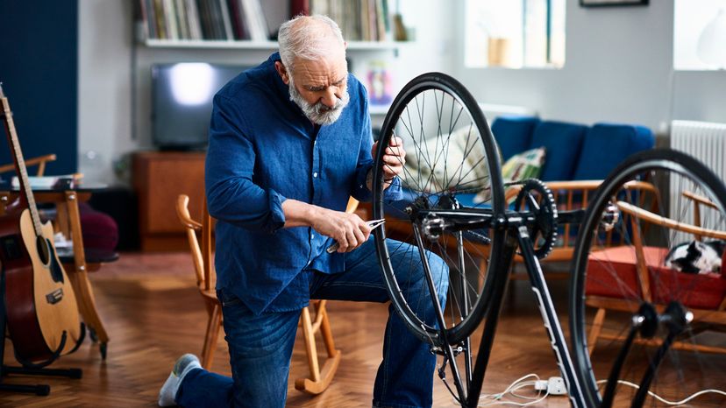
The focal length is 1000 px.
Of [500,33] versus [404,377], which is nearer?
[404,377]

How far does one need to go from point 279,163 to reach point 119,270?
347 centimetres

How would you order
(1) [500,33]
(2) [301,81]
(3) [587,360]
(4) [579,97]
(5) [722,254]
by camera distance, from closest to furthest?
(3) [587,360], (2) [301,81], (5) [722,254], (4) [579,97], (1) [500,33]

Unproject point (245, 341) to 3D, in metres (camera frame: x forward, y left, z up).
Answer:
(2.55, 0.30, -0.35)

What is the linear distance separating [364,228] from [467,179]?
3.35 m

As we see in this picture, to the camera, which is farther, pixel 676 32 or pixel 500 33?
pixel 500 33

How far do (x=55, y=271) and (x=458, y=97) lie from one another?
6.79ft

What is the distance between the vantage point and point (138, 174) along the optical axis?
657cm

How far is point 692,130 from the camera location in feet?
15.3

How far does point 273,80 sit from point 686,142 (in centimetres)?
277

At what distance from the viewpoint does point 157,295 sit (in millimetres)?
5055

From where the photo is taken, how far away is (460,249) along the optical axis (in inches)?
95.1

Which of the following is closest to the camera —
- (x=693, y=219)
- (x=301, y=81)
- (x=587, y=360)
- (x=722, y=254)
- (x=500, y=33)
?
(x=587, y=360)

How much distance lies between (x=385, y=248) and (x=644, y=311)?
0.93m

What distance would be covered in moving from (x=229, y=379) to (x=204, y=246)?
24.5 inches

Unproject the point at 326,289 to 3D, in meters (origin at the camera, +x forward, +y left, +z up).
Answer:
(2.63, 0.10, -0.22)

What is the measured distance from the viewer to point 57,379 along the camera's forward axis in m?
3.49

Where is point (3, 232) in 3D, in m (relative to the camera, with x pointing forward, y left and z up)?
(3.32, 1.19, -0.09)

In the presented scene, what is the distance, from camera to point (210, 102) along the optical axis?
675 cm

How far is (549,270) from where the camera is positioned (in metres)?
5.45

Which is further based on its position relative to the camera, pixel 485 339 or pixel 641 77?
pixel 641 77

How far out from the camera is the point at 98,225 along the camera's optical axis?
4.57m

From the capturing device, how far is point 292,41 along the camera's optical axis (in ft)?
7.70
